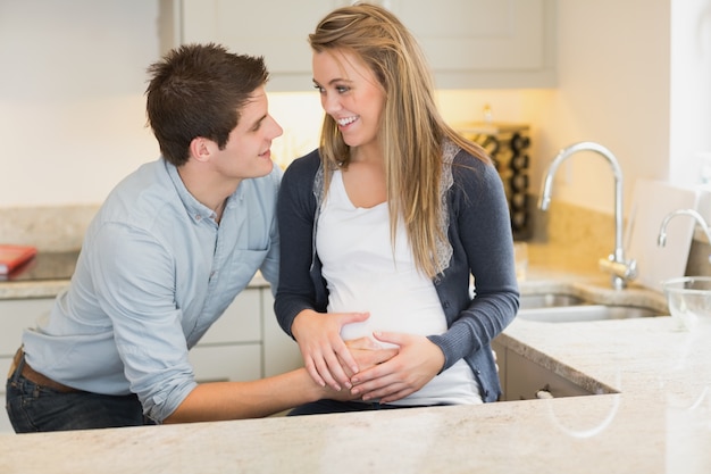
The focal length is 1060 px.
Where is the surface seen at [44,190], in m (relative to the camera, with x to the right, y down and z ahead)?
(-1.00, -0.15, 3.43)

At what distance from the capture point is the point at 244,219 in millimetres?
2145

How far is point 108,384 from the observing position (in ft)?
7.22

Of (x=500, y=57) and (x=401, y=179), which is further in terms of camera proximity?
(x=500, y=57)

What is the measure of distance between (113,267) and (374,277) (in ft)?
1.60

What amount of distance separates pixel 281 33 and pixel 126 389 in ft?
4.44

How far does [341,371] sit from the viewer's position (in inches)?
75.4

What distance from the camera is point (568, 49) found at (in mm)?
3307

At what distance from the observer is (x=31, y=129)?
3.40 m

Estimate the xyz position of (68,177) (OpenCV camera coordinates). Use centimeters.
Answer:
(-93, -19, 344)

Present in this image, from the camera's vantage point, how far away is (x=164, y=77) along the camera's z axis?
6.57 ft

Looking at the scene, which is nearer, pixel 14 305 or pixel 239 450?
pixel 239 450

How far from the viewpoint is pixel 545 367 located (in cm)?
212

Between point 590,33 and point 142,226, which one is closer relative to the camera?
point 142,226

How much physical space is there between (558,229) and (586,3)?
2.42ft

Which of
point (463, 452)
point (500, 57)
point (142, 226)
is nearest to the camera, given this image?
point (463, 452)

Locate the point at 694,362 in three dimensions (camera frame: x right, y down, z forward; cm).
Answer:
(64, 24, 201)

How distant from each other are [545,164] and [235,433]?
2249 mm

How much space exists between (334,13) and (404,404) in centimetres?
76

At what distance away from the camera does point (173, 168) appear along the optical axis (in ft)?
6.73

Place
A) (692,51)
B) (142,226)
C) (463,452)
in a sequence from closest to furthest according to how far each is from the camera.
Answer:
(463,452) → (142,226) → (692,51)

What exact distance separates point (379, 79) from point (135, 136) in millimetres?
1650

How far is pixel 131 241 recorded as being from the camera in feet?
6.34
